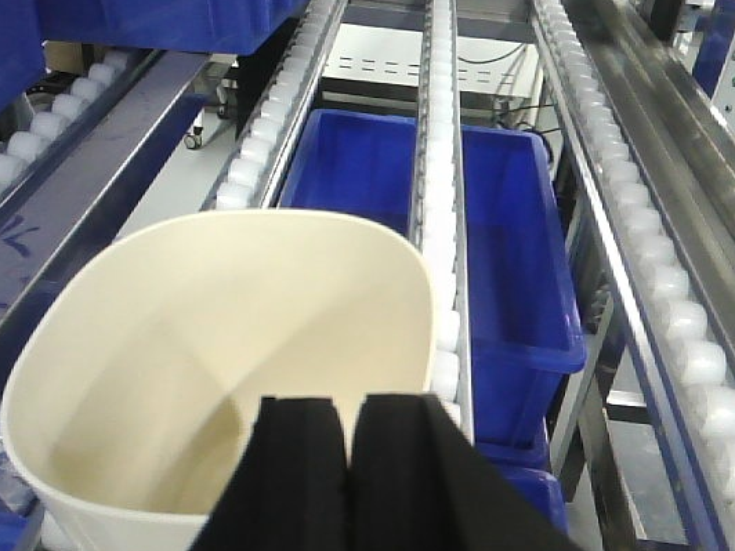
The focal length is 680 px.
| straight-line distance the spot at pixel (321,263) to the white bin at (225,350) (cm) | 6 |
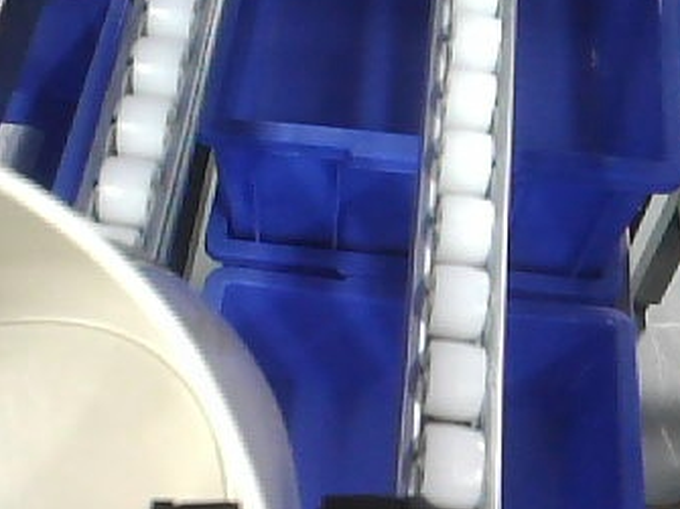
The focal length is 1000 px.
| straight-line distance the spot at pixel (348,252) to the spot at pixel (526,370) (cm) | 19 |
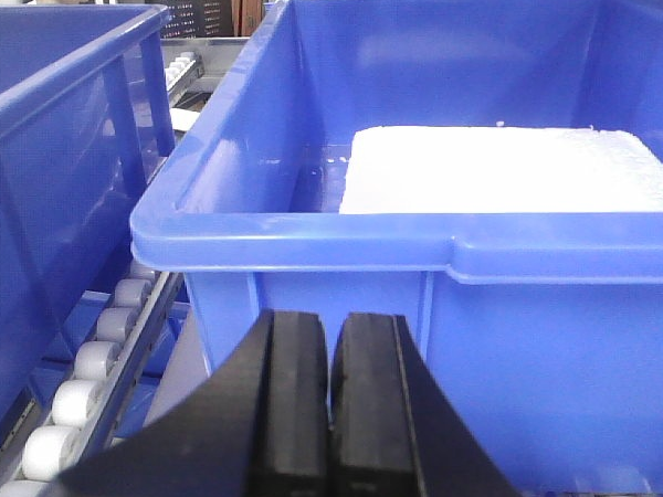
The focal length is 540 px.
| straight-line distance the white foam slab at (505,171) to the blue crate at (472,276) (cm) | 27 |
